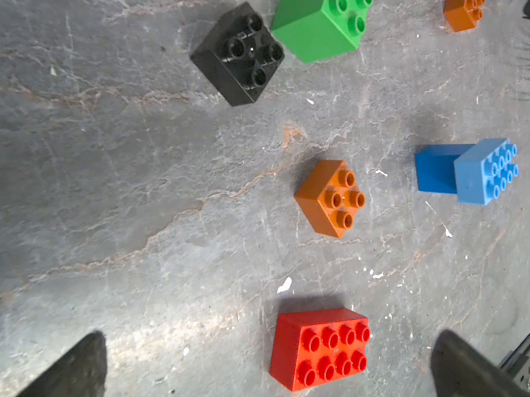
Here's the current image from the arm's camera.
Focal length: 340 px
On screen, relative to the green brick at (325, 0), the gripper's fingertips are lower.
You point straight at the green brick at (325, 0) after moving 3 cm right and 8 cm up.
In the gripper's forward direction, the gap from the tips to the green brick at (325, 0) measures 11 cm.
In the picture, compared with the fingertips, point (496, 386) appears lower.
